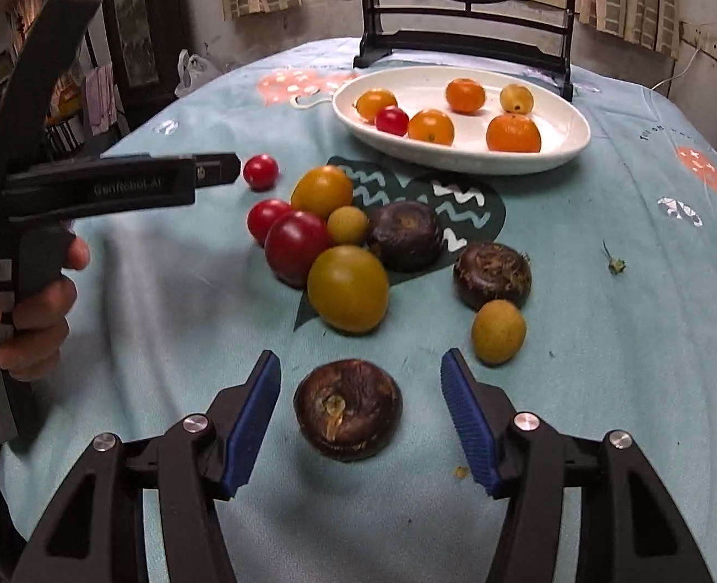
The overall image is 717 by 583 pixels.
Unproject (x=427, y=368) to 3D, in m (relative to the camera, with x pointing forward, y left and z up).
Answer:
(0.151, -0.032, -0.035)

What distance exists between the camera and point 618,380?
0.127 meters

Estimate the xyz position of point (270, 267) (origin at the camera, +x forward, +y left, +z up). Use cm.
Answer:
(20.1, 5.4, 1.4)

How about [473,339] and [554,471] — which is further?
[473,339]

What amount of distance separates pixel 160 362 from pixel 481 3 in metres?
0.615

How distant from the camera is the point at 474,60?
0.490 meters

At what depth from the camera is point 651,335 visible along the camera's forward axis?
0.451 feet

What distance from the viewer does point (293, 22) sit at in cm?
102.2

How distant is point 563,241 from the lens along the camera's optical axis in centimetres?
19.2

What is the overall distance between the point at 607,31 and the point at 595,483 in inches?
41.13

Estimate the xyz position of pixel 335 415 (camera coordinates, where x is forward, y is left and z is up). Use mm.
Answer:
(121, 9, -47)

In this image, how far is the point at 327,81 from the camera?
416 millimetres

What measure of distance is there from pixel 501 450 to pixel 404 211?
0.493ft

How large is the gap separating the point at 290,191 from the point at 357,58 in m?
0.379

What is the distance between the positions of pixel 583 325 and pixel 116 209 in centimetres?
22.5

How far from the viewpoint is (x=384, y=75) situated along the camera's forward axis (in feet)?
1.138

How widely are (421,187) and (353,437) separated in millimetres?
183

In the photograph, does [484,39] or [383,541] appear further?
[484,39]

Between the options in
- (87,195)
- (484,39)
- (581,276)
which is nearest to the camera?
(87,195)

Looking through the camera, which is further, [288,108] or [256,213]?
[288,108]

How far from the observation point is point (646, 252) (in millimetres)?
175

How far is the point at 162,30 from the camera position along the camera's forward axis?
3.237ft

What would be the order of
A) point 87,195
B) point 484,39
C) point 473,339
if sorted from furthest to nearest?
point 484,39
point 473,339
point 87,195
